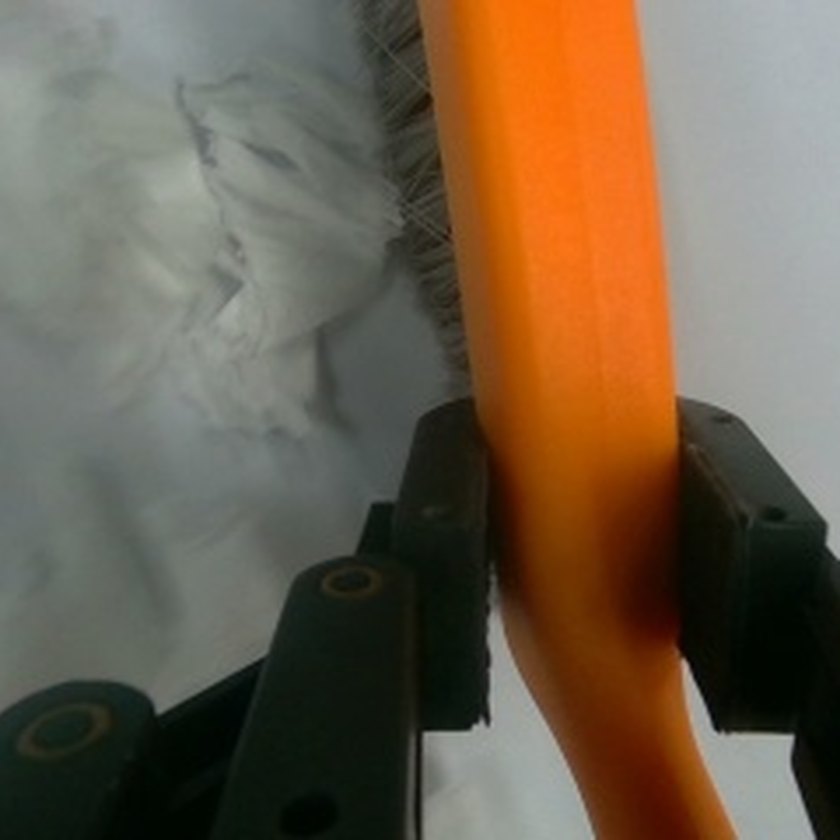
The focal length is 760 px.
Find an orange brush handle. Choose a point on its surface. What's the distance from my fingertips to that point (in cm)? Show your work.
Where the fingertips would meet: at (565, 477), depth ≈ 11.2 cm
Orange brush handle: at (537, 61), depth ≈ 8.1 cm
Ahead = object depth − fingertip depth = 8.1 − 11.2 = -3.1 cm
Right of the fingertips ≈ -0.6 cm
Down from the fingertips ≈ -4.7 cm
Straight-line distance = √(ahead² + right² + down²) = √((-3.1)² + (-0.6)² + (-4.7)²) = 5.7 cm
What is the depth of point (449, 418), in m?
0.104
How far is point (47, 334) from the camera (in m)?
0.128
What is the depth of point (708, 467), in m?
0.086
